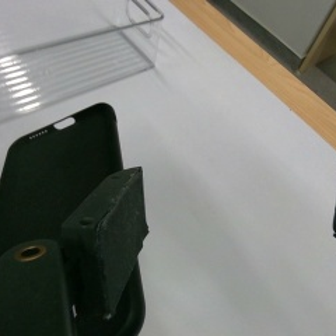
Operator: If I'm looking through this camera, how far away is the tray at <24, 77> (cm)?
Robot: 37.3 cm.
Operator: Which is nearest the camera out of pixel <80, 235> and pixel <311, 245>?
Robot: Pixel <80, 235>.
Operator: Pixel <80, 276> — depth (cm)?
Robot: 7.4 cm.
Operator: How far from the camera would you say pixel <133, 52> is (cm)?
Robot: 42.2 cm.
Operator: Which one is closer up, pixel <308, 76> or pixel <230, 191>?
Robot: Pixel <230, 191>.
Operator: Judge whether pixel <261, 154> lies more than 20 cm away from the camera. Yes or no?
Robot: Yes.
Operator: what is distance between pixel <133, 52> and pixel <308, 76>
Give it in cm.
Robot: 135.7 cm.
